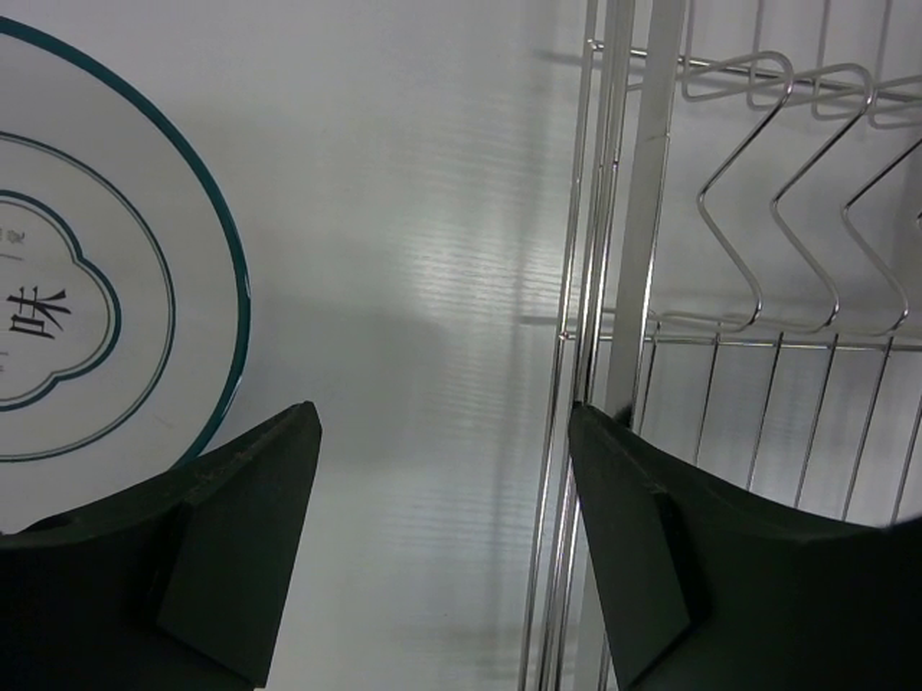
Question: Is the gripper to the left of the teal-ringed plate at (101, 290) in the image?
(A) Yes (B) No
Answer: B

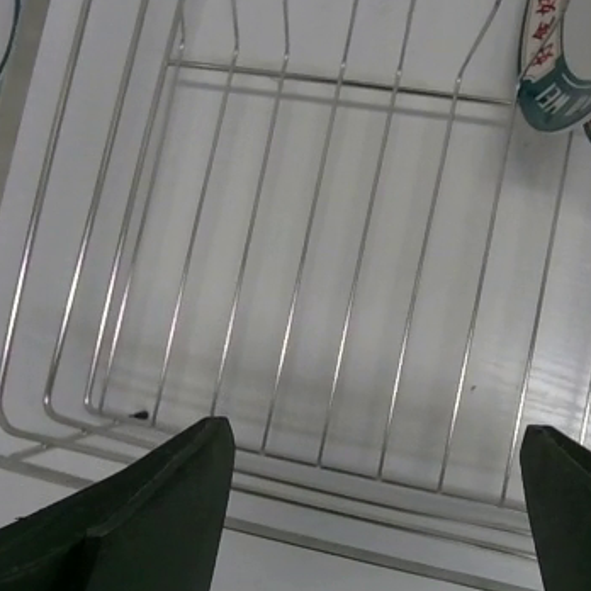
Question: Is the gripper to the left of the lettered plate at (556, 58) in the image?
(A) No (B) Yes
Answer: B

